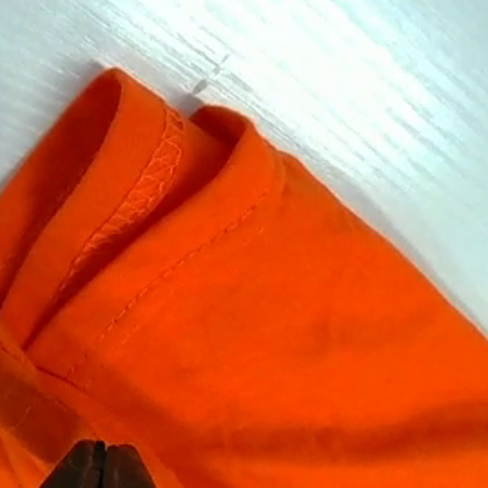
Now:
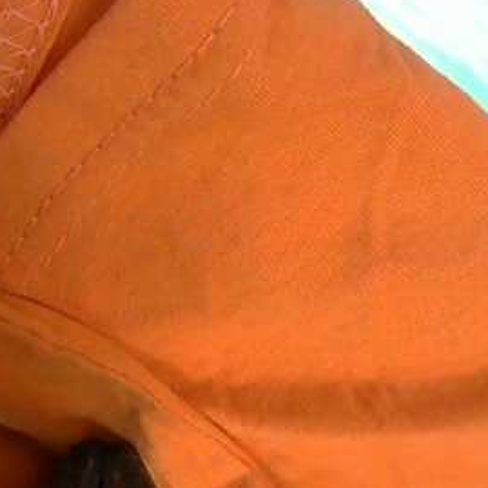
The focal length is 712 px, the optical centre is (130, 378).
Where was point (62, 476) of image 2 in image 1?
on the gripper
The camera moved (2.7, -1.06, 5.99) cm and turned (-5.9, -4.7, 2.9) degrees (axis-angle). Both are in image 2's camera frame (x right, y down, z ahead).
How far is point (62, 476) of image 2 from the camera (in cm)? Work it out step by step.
Match in image 1: it moves with the camera, so can't triangulate
Depth ≈ 11.9 cm
